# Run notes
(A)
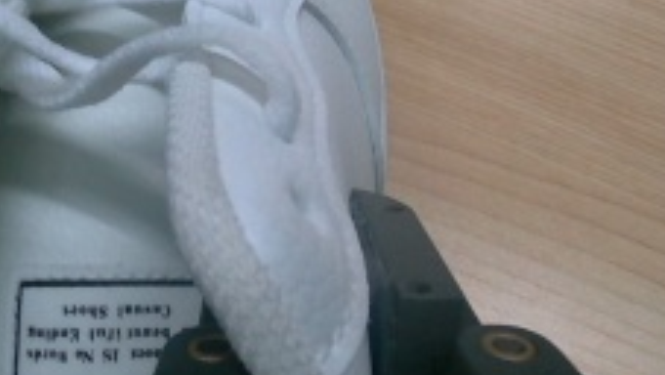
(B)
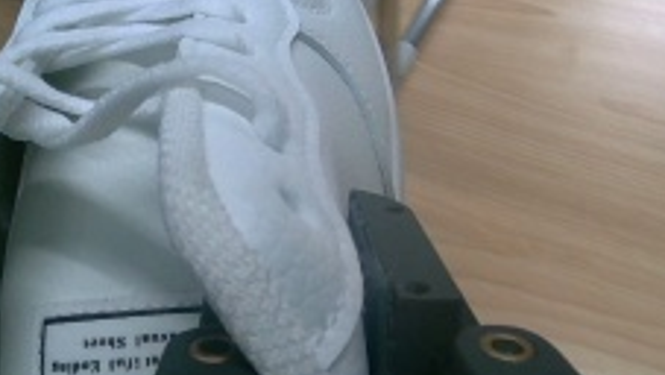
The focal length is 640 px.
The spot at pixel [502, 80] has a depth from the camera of 0.309 m.
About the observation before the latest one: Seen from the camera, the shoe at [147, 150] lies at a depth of 0.102 m.
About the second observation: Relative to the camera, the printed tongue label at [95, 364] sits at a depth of 0.094 m.
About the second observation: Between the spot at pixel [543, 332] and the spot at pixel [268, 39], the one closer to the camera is the spot at pixel [268, 39].
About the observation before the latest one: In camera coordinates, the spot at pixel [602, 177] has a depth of 0.196 m.
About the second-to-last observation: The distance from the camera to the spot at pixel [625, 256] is 0.186 m.
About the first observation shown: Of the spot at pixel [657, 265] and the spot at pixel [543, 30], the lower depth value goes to the spot at pixel [657, 265].
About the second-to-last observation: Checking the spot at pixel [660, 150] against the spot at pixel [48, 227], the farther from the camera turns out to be the spot at pixel [660, 150].
